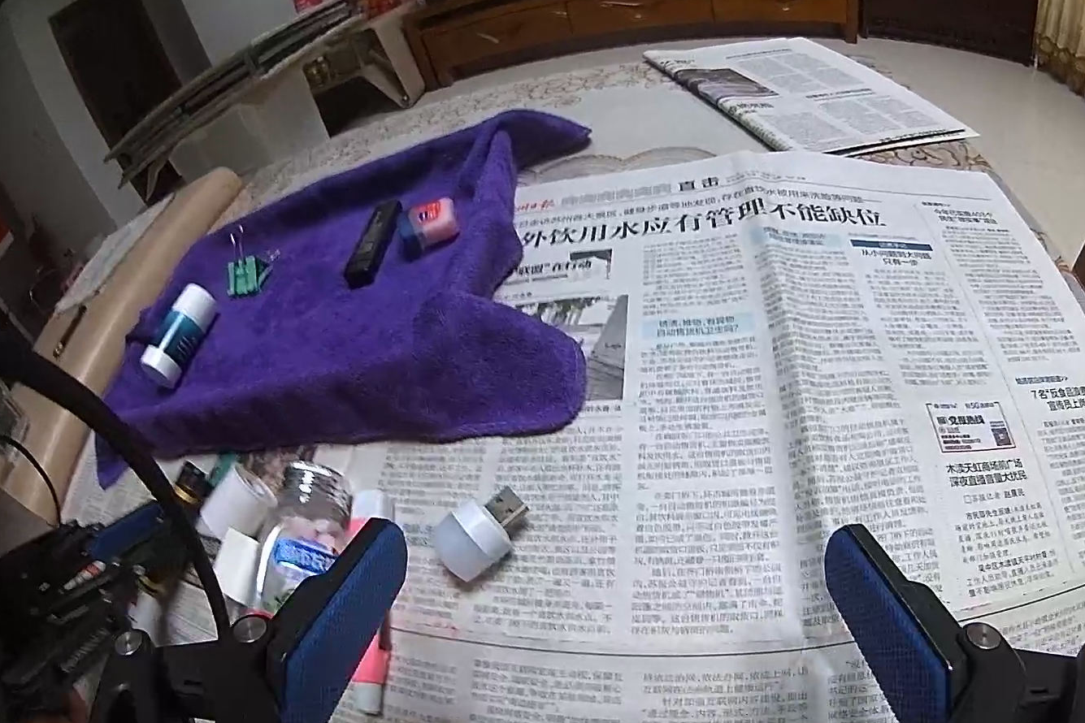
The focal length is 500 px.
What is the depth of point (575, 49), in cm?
167.0
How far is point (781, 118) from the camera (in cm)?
30.8
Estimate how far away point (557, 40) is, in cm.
163.0
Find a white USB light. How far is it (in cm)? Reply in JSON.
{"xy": [475, 535], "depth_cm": 15.2}
